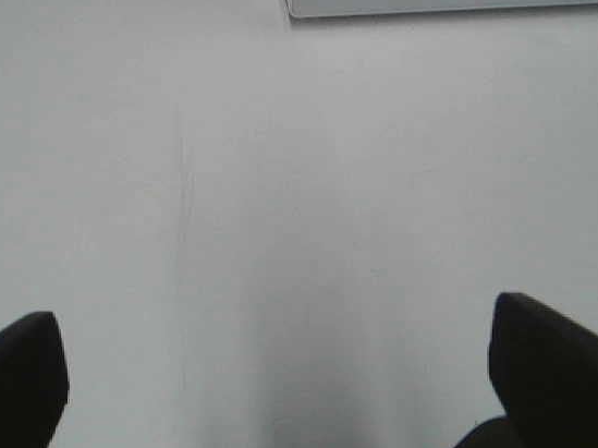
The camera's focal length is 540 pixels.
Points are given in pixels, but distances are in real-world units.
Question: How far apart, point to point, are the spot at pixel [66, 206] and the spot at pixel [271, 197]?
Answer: ~14 centimetres

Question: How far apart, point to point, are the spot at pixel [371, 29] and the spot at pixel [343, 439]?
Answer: ~31 centimetres

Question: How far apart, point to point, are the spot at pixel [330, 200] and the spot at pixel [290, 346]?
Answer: ~11 centimetres

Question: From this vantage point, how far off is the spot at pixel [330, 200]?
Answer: 38 centimetres.

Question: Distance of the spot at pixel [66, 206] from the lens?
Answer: Depth: 37 centimetres.

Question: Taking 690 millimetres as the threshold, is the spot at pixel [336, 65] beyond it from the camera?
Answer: No.

